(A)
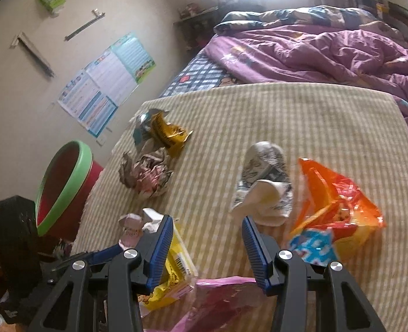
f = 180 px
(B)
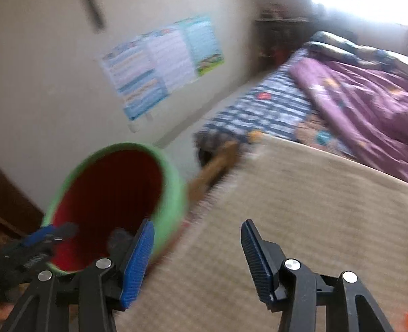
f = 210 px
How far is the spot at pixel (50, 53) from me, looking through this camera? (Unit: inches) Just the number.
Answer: 34.6
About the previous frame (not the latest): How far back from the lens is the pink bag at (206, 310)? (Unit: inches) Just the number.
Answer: 4.8
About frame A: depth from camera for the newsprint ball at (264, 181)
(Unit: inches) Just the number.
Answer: 5.5
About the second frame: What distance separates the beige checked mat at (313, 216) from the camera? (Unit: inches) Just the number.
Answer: 9.0
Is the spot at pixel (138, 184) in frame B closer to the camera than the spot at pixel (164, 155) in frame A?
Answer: no
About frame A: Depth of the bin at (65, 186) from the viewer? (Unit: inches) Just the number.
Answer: 10.0
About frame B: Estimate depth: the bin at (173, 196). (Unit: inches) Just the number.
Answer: 9.6
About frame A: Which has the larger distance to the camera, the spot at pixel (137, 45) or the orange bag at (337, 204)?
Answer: spot at pixel (137, 45)
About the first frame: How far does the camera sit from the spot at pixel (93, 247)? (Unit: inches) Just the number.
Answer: 9.3
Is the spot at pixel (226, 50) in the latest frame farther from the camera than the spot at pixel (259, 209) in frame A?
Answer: yes
